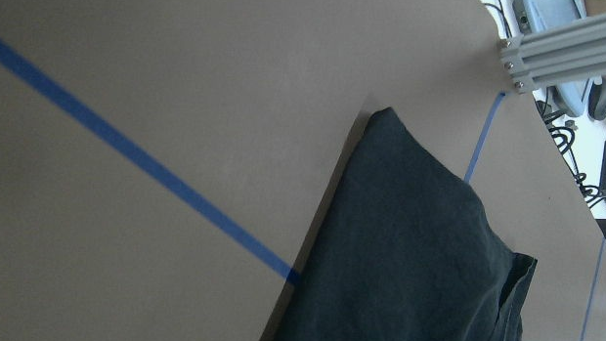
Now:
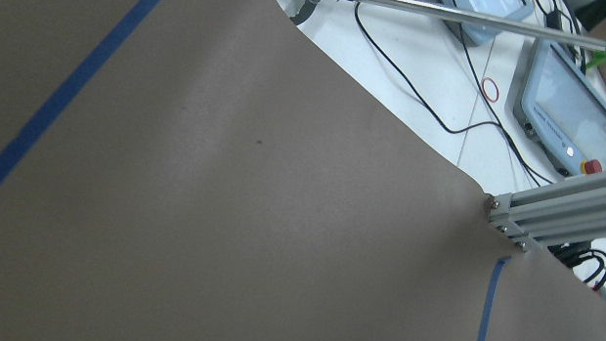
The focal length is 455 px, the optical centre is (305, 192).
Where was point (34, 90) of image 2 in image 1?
out of view
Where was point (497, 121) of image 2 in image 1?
[500, 7]
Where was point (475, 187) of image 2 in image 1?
[494, 27]
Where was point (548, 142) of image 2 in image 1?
hidden
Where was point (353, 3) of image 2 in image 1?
out of view
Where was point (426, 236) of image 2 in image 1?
[454, 51]
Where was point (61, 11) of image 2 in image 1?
out of view
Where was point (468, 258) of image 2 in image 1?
[480, 81]
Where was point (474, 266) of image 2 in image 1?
[483, 89]
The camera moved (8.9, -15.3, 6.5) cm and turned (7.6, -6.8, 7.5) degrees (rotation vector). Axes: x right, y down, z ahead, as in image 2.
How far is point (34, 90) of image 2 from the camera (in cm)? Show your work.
Match in image 1: out of view, so can't triangulate
Depth ≈ 27.2 cm
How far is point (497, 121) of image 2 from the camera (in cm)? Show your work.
Match in image 1: (500, 7)
Lens distortion: small
Corrected for the turn = (500, 7) rotated by (-7.6, 6.8, -7.5) degrees = (533, 39)
Parallax in y = 39 − 121 = -82 px
Pixels from centre = 39 − 192 = -153 px
Depth = (focal length × move down − pixels from centre × move ahead) ÷ parallax = (455 × (-15.3) − (-153) × 6.5) ÷ (-82) = (-6961.5 − (-994.5)) ÷ (-82) = -5967 ÷ (-82) = 72.8 cm
